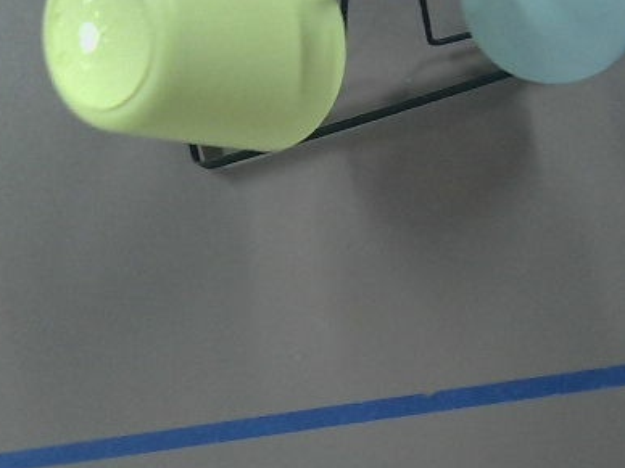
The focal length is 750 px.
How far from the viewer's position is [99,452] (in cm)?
39.8

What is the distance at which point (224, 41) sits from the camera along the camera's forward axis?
9.49 inches

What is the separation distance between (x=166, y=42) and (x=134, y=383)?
0.722ft

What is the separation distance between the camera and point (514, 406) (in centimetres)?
36.2

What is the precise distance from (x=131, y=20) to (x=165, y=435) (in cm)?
23.3

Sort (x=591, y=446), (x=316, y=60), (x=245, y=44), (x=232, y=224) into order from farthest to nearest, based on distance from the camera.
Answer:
(x=232, y=224), (x=591, y=446), (x=316, y=60), (x=245, y=44)

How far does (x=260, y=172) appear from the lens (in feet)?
1.286

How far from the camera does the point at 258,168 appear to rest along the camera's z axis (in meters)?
0.392

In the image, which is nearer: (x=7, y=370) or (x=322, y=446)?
(x=322, y=446)

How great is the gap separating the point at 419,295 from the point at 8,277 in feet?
0.711

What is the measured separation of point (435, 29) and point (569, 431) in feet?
0.700

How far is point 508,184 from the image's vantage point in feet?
1.212

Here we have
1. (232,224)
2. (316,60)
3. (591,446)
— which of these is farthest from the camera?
(232,224)

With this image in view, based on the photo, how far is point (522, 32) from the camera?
0.872 feet

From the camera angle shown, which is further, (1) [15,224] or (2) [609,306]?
(1) [15,224]

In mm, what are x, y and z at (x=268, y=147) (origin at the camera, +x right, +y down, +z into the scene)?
(-17, -34, 297)

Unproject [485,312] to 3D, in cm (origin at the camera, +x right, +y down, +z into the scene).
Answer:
(8.7, 4.0, 36.8)

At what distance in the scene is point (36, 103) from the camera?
1.361ft

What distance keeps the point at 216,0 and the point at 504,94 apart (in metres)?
0.183

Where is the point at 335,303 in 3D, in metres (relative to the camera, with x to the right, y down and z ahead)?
(0.012, 0.035, 0.381)

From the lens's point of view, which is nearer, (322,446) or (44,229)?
(322,446)

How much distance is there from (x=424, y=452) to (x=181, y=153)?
198 millimetres

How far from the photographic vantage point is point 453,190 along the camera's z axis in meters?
0.374
